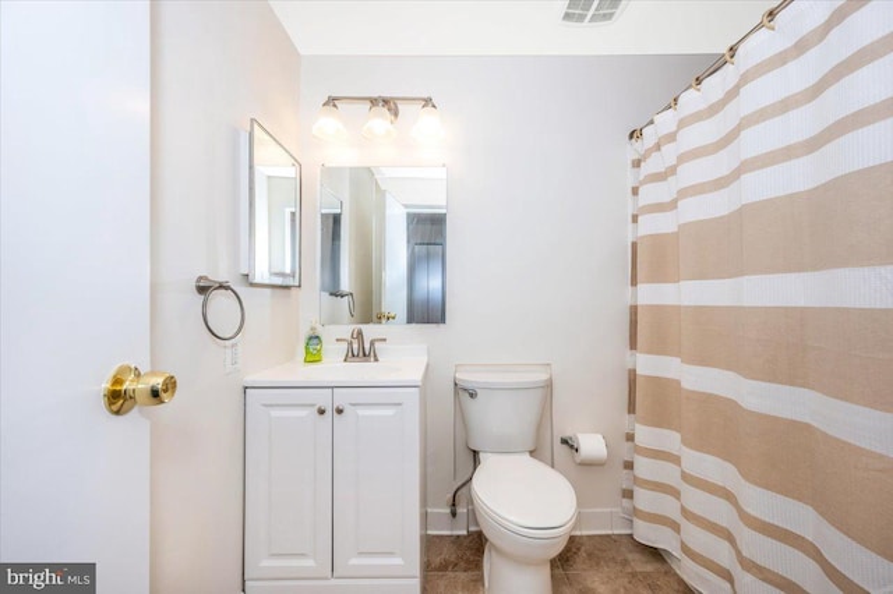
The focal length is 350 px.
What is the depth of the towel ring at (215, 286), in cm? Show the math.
Edge pixels: (207, 275), (222, 341)
Actual size ≈ 19.6 cm
Size in the image = √((222 − 207)² + (341 − 275)²) = 68 px
Depth = focal length × actual size / size in the image = 350 × 19.6 / 68 = 100.9 cm
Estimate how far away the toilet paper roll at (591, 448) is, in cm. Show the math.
Edge pixels: (574, 454), (608, 453)
Actual size ≈ 16.1 cm
Size in the image = √((608 − 574)² + (454 − 453)²) = 34 px
Depth = focal length × actual size / size in the image = 350 × 16.1 / 34 = 165.7 cm
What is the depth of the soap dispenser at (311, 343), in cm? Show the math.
Edge pixels: (313, 322), (313, 363)
Actual size ≈ 19.4 cm
Size in the image = 363 − 322 = 41 px
Depth = focal length × actual size / size in the image = 350 × 19.4 / 41 = 165.6 cm
